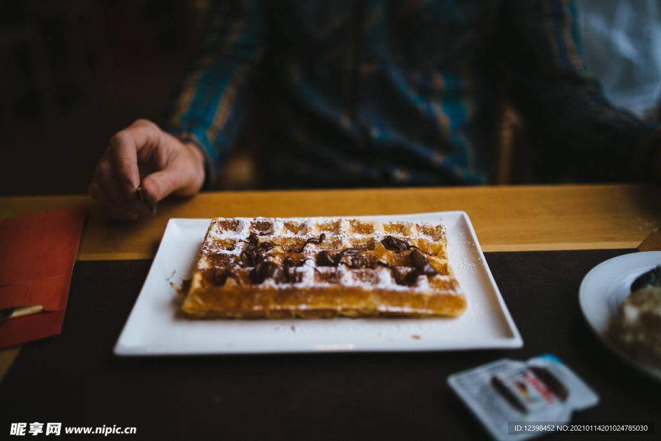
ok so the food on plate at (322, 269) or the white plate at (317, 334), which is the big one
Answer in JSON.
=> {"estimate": "white plate"}
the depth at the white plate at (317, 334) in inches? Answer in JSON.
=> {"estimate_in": 14.9}
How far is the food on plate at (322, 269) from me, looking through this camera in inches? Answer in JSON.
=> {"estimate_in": 16.3}
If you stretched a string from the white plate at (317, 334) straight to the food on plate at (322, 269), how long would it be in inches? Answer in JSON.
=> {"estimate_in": 2.1}
